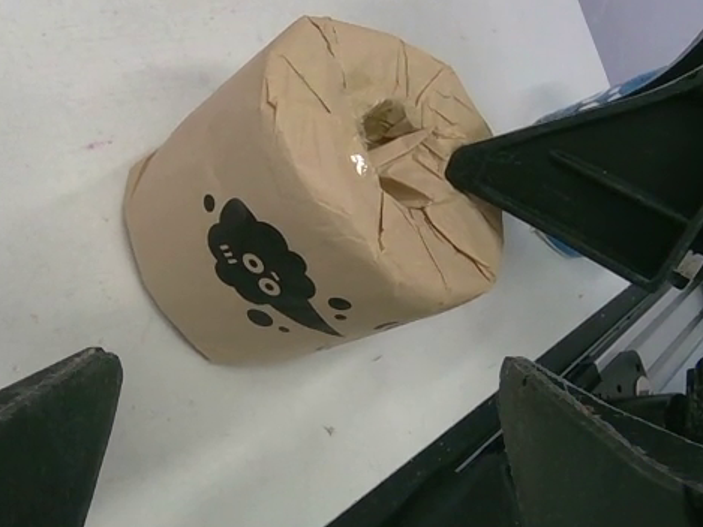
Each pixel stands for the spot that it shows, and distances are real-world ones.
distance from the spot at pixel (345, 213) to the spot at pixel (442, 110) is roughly 7.2 centimeters
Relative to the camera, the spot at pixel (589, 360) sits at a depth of 48.7 centimeters.
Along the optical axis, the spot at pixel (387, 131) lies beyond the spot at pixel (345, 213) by 3.8 centimeters.
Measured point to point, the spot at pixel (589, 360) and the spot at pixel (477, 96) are 21.1 centimeters apart.
